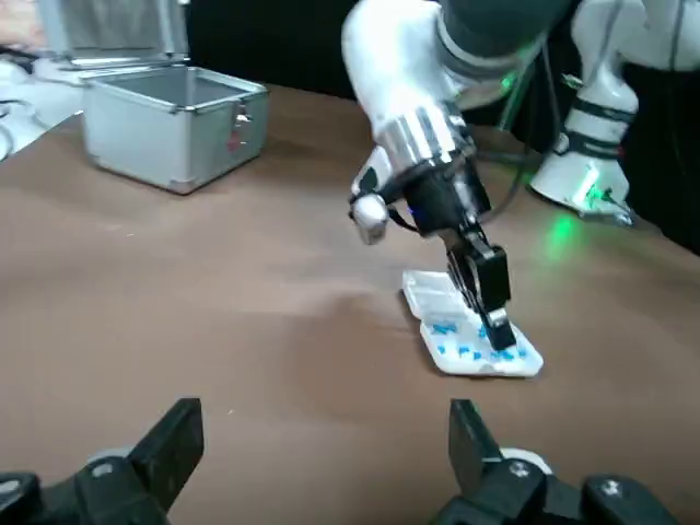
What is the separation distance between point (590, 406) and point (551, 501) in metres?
0.367

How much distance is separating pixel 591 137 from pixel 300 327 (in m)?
0.753

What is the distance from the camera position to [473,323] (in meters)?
0.448

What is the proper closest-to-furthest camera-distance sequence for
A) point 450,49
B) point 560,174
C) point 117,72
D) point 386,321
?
point 450,49, point 386,321, point 117,72, point 560,174

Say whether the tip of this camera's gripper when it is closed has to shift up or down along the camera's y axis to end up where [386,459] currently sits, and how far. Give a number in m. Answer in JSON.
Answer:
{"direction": "down", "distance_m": 0.088}

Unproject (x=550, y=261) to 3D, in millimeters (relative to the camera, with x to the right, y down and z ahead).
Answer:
(311, -10, 661)

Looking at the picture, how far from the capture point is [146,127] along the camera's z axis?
541 millimetres

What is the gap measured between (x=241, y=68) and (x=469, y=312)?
1212 millimetres

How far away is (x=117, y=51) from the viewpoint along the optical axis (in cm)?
62.9

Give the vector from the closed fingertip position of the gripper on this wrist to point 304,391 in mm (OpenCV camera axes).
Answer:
(-30, 49, 188)

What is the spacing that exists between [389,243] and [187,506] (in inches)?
16.34

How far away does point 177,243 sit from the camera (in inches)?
19.02

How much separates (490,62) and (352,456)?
316 mm

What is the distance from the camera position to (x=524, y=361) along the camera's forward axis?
411 millimetres

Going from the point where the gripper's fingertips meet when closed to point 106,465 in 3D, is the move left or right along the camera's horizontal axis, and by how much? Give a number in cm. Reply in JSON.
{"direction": "left", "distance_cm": 4.8}

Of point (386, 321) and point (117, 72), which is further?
point (117, 72)

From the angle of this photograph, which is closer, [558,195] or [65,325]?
[65,325]

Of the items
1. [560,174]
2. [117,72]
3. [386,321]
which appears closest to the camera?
[386,321]

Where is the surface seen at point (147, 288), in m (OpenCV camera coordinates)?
(-0.198, 0.019, 0.408)

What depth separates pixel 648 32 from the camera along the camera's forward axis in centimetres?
73.2

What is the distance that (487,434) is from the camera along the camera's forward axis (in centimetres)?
11.6

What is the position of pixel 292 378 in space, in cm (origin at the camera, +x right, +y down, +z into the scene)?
(-4.9, 9.1, 35.1)

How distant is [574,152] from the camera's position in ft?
2.835

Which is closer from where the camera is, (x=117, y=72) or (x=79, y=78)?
(x=79, y=78)

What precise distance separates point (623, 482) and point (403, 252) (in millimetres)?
497

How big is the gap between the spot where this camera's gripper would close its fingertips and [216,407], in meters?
0.189

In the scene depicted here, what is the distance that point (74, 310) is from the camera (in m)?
0.363
